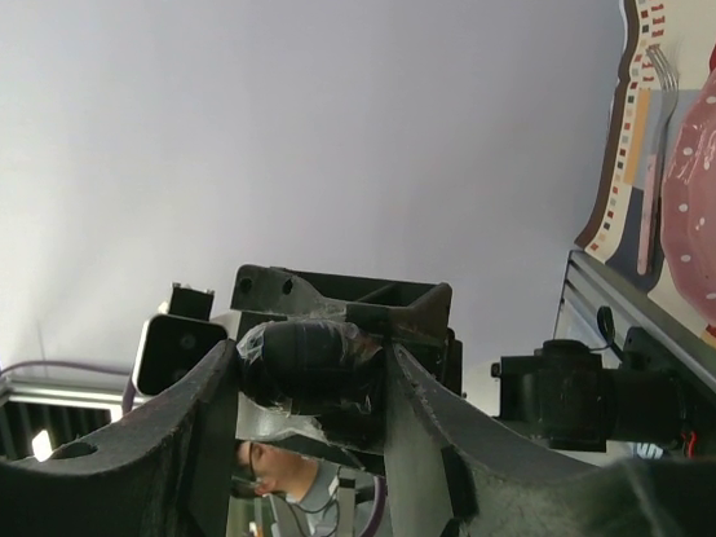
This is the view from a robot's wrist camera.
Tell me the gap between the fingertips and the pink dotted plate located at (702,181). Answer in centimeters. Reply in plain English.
41 centimetres, roughly.
